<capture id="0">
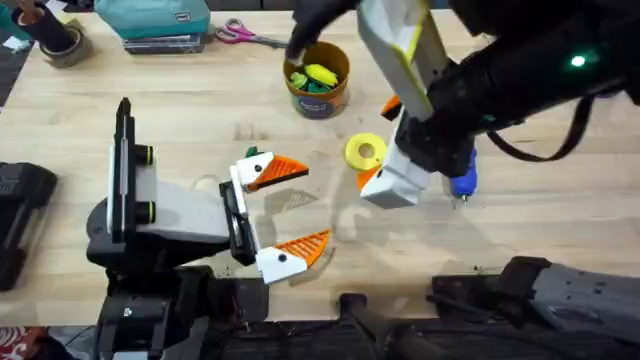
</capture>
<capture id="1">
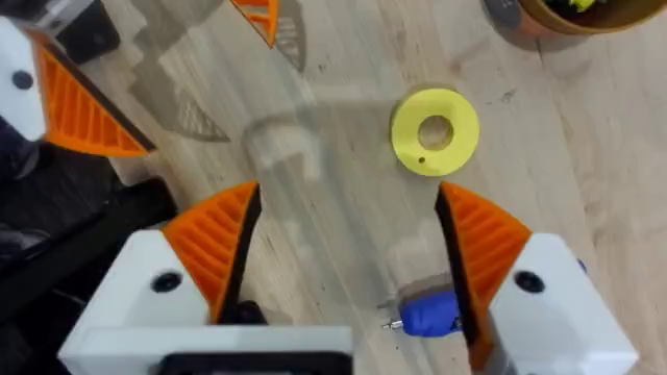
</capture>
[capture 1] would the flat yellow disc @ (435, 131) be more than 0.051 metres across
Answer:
yep
